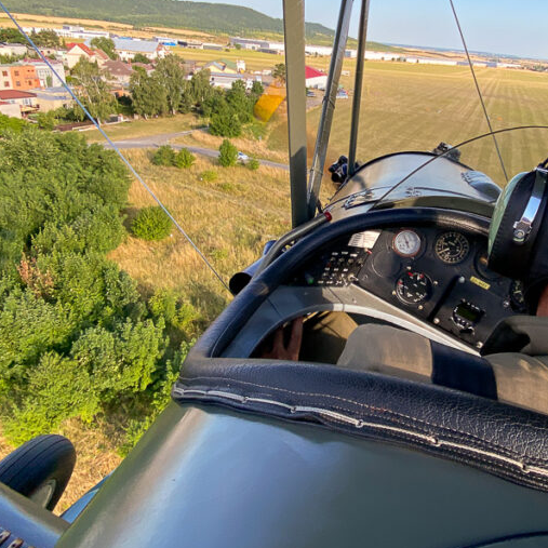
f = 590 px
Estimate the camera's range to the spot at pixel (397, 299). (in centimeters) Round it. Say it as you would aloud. one hundred eleven centimetres
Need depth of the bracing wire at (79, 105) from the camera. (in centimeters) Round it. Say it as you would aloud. one hundred fifty-five centimetres
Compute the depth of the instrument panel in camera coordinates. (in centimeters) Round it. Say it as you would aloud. one hundred twelve centimetres
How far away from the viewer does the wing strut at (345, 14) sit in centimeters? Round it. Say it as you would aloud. one hundred twenty-three centimetres
